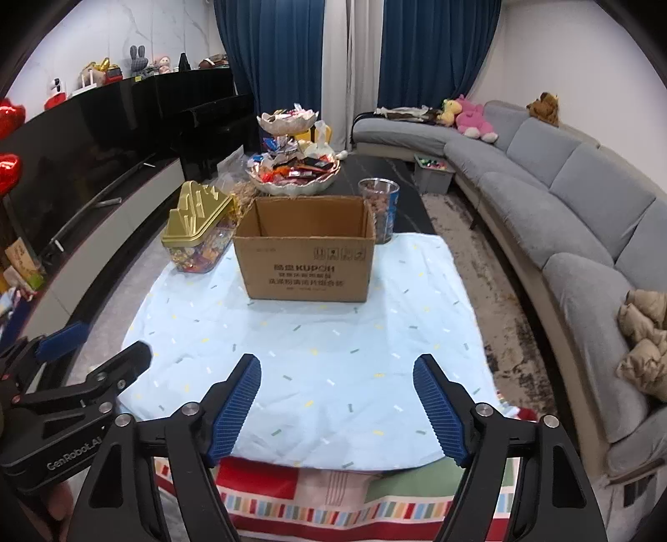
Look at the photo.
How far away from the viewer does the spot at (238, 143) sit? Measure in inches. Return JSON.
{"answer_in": 78}
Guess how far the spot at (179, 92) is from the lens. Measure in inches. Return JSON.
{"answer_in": 52}
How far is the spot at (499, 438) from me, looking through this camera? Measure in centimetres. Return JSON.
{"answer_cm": 6}
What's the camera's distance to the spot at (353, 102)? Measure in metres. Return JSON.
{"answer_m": 2.15}
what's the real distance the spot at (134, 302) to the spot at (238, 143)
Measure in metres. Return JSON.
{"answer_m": 1.71}
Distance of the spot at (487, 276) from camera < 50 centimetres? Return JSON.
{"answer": false}
